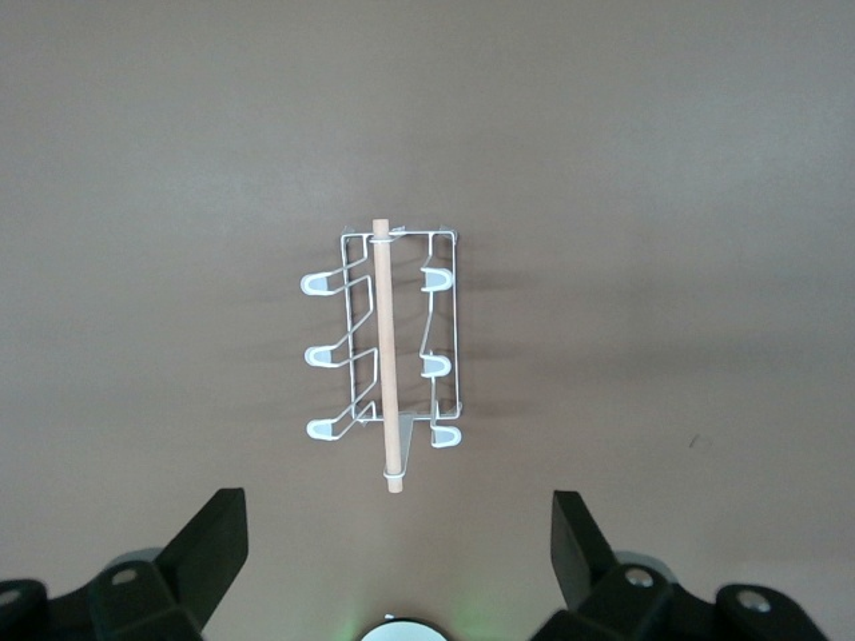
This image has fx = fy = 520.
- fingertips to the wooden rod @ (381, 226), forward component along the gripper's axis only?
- about 11.0 inches
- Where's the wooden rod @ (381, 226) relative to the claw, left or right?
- left
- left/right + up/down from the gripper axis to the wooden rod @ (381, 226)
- 1.3 inches left and 4.8 inches up
